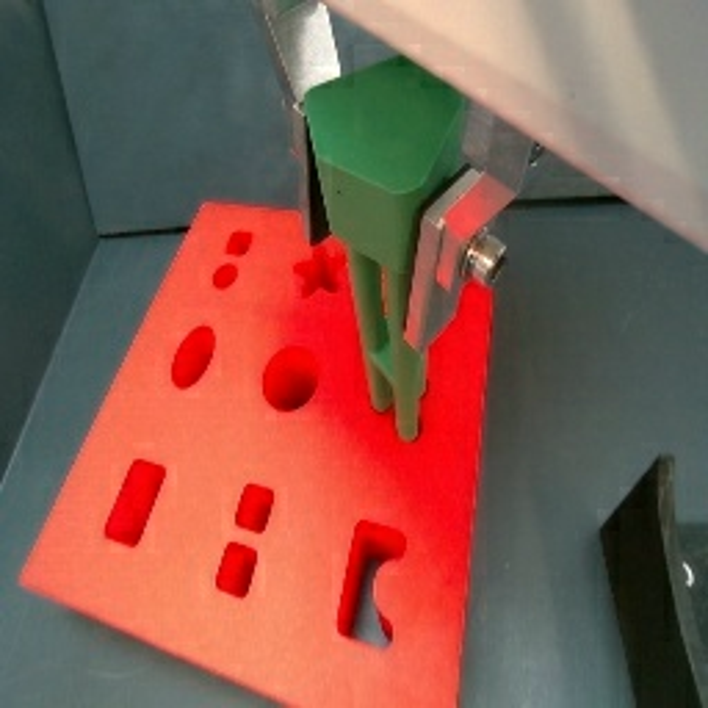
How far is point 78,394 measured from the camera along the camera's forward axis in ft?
1.129

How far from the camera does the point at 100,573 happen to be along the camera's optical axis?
0.226 m

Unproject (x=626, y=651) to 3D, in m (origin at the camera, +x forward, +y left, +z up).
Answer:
(0.221, -0.145, -0.114)

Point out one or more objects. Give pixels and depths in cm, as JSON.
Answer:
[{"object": "red board", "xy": [167, 416], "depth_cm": 26.4}]

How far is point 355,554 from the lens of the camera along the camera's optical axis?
0.225m

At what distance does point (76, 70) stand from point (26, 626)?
352 millimetres

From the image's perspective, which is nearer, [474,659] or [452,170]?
[452,170]

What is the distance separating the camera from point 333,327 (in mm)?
276

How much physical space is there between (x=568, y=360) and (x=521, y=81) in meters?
0.262

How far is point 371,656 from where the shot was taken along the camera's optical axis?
19.2 centimetres

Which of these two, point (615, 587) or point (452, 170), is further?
point (615, 587)

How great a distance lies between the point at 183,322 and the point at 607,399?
0.941ft

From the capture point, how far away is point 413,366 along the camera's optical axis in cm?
16.9

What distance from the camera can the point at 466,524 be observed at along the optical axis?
0.697ft

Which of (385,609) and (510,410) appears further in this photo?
(510,410)

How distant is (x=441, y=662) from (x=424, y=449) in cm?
7.7

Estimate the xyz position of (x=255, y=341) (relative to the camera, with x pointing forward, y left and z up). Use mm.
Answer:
(279, 58, 7)

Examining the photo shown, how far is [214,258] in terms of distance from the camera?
31.9 cm
